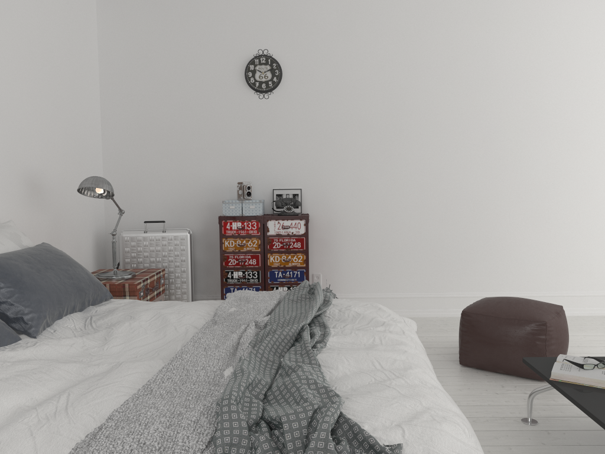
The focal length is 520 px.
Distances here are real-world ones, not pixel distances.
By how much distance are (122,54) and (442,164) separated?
2965 millimetres

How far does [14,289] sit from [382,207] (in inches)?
123

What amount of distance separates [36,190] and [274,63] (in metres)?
2.18

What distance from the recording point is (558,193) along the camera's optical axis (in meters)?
4.59

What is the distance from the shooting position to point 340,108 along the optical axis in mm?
4572

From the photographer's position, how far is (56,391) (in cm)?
166

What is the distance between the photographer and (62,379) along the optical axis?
1747mm

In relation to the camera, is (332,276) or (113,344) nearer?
(113,344)

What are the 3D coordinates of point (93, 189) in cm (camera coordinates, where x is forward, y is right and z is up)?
(348, -139, 25)

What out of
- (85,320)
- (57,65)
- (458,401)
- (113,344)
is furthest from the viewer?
(57,65)

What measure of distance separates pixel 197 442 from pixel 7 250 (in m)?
1.88

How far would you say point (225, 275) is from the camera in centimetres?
441

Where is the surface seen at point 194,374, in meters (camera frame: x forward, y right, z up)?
(1.65, -0.34, -0.46)

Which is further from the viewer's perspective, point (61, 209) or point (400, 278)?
point (400, 278)

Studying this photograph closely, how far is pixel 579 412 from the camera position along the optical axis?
2.66 m

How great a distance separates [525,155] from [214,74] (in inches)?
110

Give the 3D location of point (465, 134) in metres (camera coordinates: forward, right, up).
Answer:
(4.57, 1.42, 0.81)

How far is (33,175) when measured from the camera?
349 centimetres

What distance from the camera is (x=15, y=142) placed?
10.8 ft

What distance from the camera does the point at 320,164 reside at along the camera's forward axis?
4610mm

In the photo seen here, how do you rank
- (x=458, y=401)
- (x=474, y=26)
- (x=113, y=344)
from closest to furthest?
(x=113, y=344) → (x=458, y=401) → (x=474, y=26)

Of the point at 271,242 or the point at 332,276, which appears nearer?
the point at 271,242

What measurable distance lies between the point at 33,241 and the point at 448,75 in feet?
11.5
